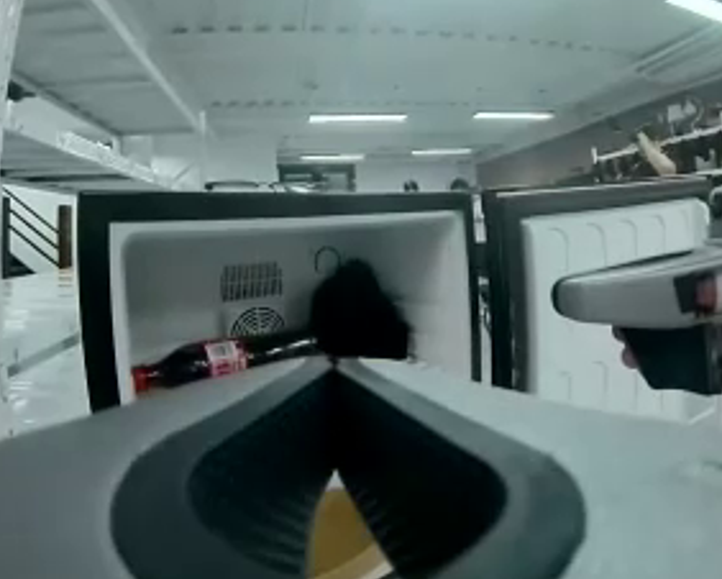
Along the camera's viewing axis, the surface at column 492, row 424 is 7.8 cm out.
Looking through the camera, the surface at column 34, row 321 is about 70.8 cm away.
The distance from the surface at column 474, row 70 to the surface at column 34, row 321 is 438.3 cm.
In this image, the depth of the surface at column 474, row 70 is roughly 371.6 cm.
